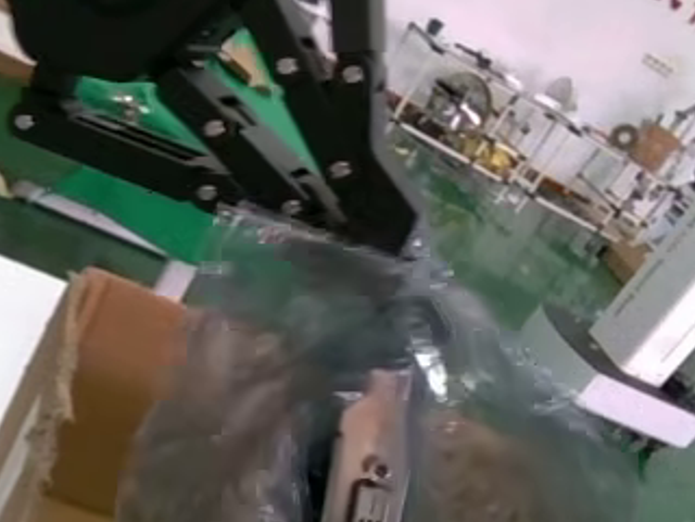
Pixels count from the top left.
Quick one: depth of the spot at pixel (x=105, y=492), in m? Depth: 0.529 metres.
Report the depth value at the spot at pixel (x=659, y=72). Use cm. Close to 603.7 centimetres.
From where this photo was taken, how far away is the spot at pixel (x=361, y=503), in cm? Estimated at 15.7 centimetres.
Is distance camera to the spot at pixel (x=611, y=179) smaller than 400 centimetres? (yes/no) no
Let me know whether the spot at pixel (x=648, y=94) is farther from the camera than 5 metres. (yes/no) yes
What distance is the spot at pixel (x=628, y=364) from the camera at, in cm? Around 299.9 centimetres.
